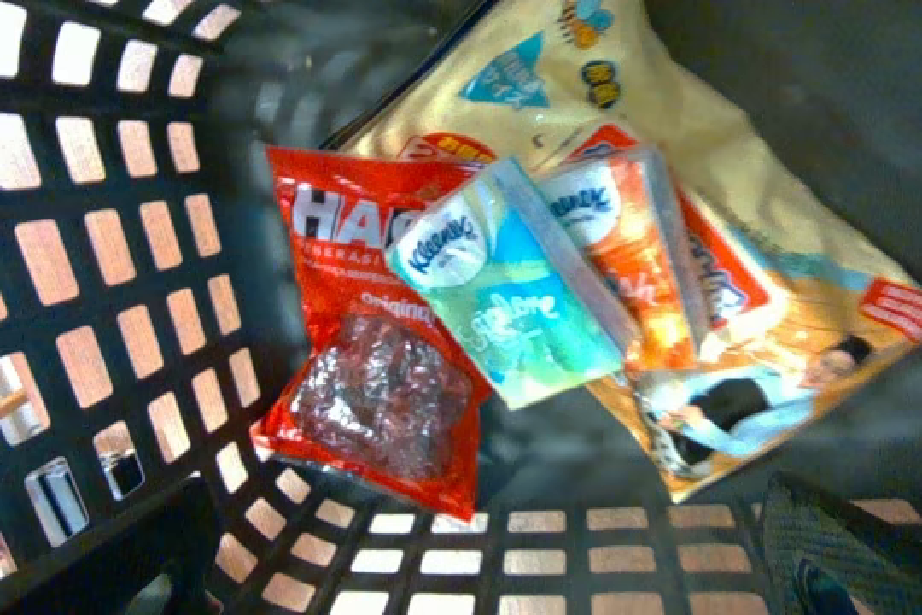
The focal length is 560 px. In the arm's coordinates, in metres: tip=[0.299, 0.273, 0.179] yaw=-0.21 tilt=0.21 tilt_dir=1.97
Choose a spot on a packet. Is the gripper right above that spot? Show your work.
Packet: pixel (485, 257)
Spot straight below the gripper: (525, 335)
Error right in the image ~ -0.014 m
Error up in the image ~ 0.026 m
Image right, in the arm's axes = (cos(yaw), sin(yaw)) = (cos(-0.21), sin(-0.21)) = (0.978, -0.208)
Image up, in the arm's axes = (-sin(yaw), cos(yaw)) = (0.208, 0.978)
Move = error right * image right + error up * image up = -0.014 * (0.978, -0.208) + 0.026 * (0.208, 0.978) = (-0.008, 0.028) m
New position = tip + move = (0.299, 0.273) + (-0.008, 0.028) = (0.291, 0.301) m
Distance to move = sqrt((-0.008)**2 + 0.028**2) = 0.029 m
Lined up (within 0.02 m)? 0.029 >= 0.02, so no
